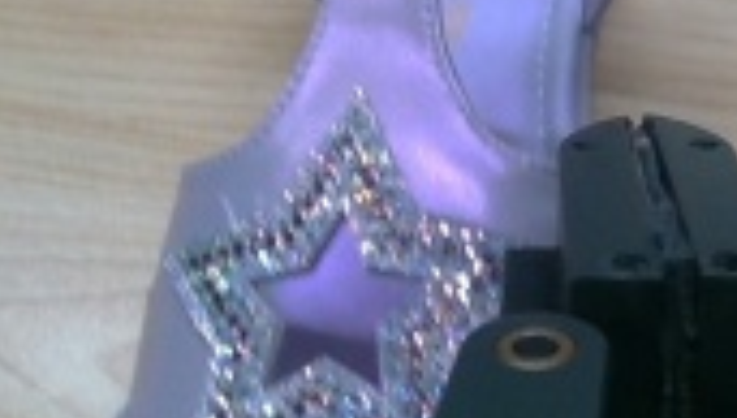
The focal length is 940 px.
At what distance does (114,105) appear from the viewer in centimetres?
20.2

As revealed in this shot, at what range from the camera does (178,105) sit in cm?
19.8

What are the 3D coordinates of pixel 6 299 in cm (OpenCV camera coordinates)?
(-6.2, 1.5, 18.2)

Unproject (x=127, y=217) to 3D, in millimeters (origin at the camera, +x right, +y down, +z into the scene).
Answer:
(-43, 1, 186)

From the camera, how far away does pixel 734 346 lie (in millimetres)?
76

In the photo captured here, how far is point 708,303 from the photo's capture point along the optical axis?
0.252ft

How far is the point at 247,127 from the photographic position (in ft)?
0.629

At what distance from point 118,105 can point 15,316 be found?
0.153 feet

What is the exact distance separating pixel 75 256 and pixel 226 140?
34 mm

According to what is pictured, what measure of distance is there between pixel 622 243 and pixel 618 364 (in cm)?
1.1

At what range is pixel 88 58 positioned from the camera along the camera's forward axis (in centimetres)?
21.1

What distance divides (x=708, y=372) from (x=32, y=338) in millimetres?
131

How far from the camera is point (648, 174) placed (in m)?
0.102

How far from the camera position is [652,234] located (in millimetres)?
85
